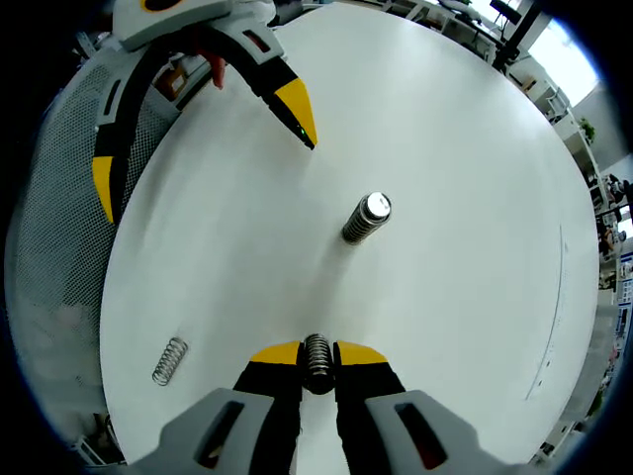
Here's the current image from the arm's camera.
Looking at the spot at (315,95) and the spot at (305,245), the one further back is the spot at (315,95).
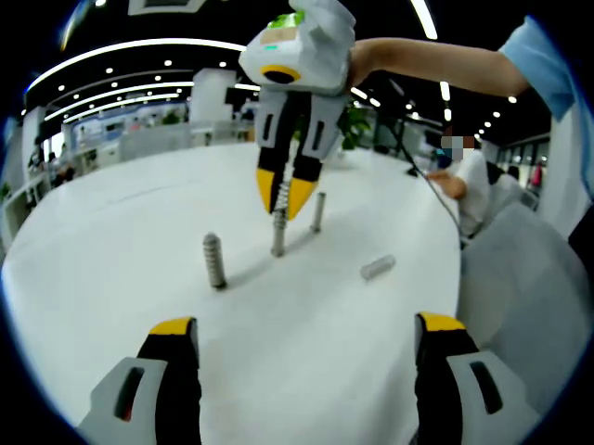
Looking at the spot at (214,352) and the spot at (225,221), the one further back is the spot at (225,221).
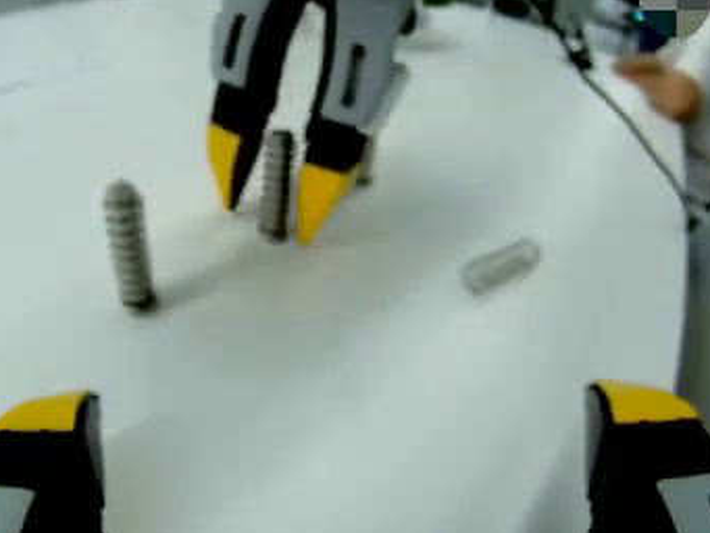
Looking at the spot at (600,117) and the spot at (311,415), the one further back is the spot at (600,117).
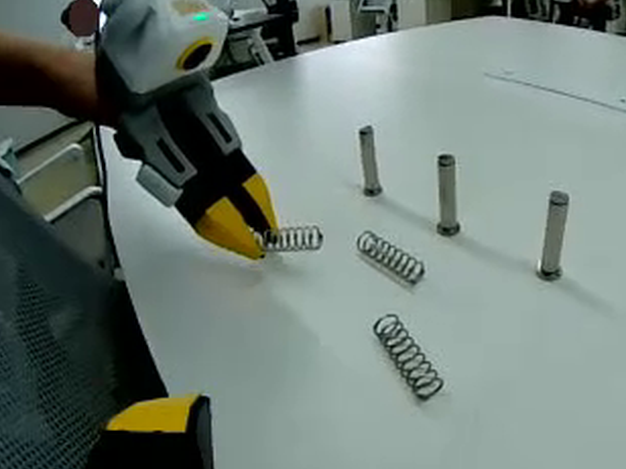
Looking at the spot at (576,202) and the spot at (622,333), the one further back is the spot at (576,202).
